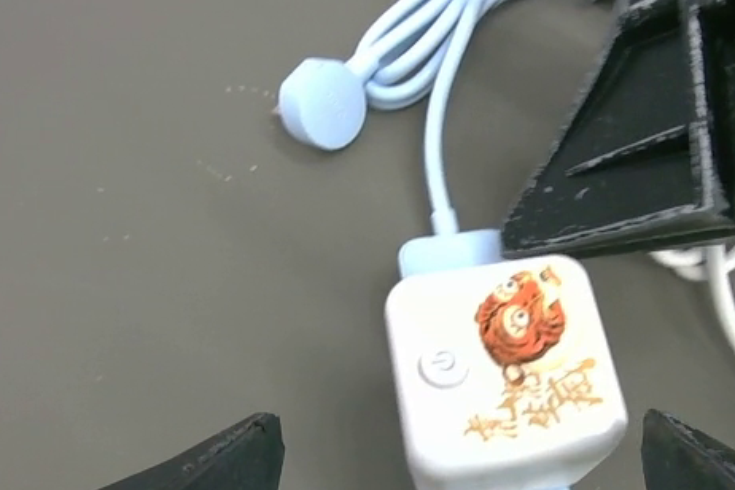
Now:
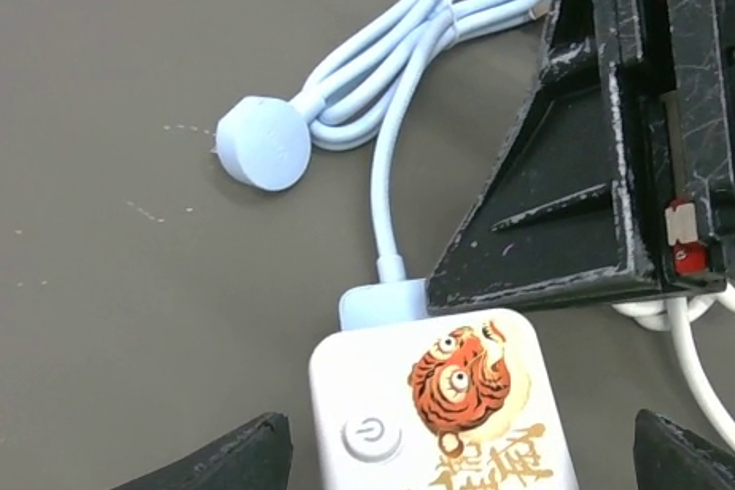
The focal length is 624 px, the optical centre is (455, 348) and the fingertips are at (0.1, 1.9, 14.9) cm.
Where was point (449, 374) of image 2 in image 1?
[511, 313]
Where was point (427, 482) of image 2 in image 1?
[493, 406]
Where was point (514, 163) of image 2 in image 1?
[590, 108]
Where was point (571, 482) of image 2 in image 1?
[620, 408]
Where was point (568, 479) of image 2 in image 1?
[617, 405]
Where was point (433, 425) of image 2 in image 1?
[497, 358]
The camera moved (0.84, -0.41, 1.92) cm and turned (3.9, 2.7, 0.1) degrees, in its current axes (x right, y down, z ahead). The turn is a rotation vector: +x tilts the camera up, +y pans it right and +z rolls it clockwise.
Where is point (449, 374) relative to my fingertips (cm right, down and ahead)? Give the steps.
In image 1: (511, 313)
Lens distortion: small
Corrected for the turn = (511, 313) rotated by (-3.9, -2.7, -0.1) degrees = (481, 355)
Shift in x = 481 - 449 = 32 px
Pixels from centre = 481 - 455 = 26 px
Depth = (focal length · move right - pixels from centre · move ahead) / shift = (624 · 0.84 - 26 · 1.92) / 32 = (524.16 - 49.92) / 32 = 474.24 / 32 = 14.8 cm
Right of the camera = (x - centre x) · depth / focal length = (449 - 455) · 14.8 / 624 = -0.1 cm
Down from the camera = (y - centre y) · depth / focal length = (374 - 348) · 14.8 / 624 = 0.6 cm
From the fingertips = (right, down, depth) - fingertips = (-0.1, 0.6, 14.8) - (0.1, 1.9, 14.9) = (-0.2, -1.3, -0.1) cm
Is that point where the fingertips would close? maybe
